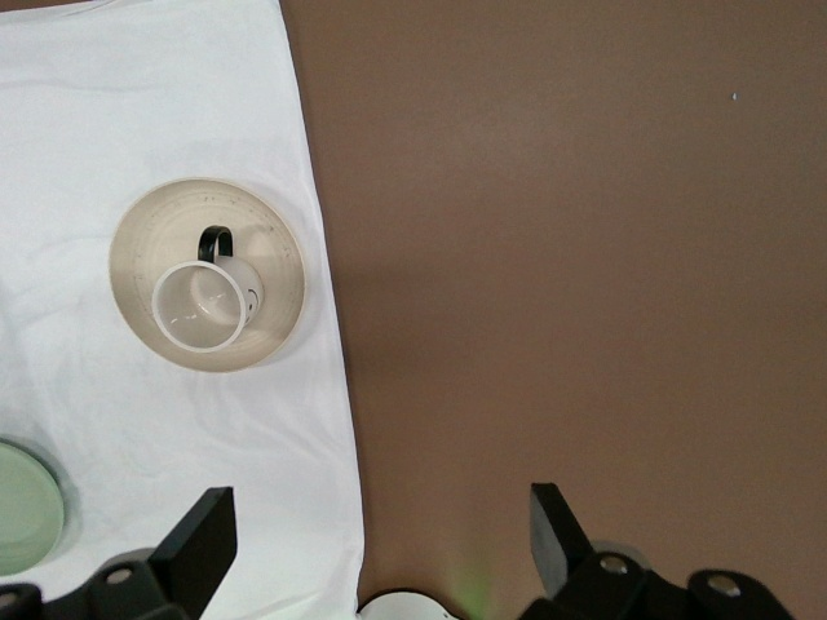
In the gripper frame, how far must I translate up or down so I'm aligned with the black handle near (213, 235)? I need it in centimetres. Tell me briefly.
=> Roughly 9.7 cm up.
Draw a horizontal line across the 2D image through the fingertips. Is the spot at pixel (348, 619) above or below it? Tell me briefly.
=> In the 2D image, the spot at pixel (348, 619) is below the fingertips.
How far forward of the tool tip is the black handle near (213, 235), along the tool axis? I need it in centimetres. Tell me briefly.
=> About 37.4 cm.
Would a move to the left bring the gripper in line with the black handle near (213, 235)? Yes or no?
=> yes
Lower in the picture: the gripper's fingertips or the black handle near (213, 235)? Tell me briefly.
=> The gripper's fingertips are lower in the picture.
